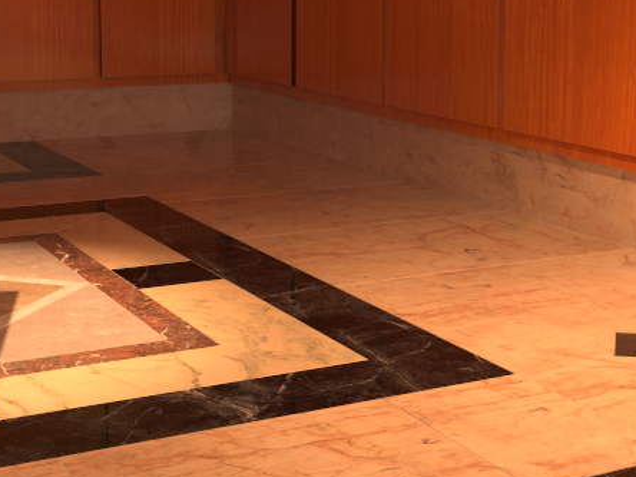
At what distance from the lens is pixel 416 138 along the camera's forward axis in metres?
4.95

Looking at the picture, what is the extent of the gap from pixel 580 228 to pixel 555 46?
59 cm

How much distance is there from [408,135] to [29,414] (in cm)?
278

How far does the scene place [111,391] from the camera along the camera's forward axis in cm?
260

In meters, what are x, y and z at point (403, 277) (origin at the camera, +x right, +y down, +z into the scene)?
(0.24, 0.11, 3.52)

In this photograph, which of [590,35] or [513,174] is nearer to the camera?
[590,35]

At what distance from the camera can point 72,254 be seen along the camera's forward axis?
378 centimetres

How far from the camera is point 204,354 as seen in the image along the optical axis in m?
2.84

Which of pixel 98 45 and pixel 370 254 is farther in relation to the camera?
pixel 98 45

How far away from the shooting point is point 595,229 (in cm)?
404

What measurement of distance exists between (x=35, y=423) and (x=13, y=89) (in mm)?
3809

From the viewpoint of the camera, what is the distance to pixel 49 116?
20.0 feet

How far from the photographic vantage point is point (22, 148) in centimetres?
585

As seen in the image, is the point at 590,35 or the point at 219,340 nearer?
the point at 219,340

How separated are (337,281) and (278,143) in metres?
2.62

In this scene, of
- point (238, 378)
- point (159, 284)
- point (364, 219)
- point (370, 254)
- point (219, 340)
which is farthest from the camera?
point (364, 219)

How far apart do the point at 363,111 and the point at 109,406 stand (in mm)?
2913

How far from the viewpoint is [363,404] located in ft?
8.28

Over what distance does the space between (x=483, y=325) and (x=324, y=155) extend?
106 inches

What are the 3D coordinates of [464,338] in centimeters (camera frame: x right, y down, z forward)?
(34, 23, 295)

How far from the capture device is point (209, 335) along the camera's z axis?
9.76ft

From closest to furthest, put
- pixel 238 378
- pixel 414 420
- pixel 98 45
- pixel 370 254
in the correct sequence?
pixel 414 420, pixel 238 378, pixel 370 254, pixel 98 45

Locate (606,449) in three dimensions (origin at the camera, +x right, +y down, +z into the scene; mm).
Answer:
(518, 376, 2300)
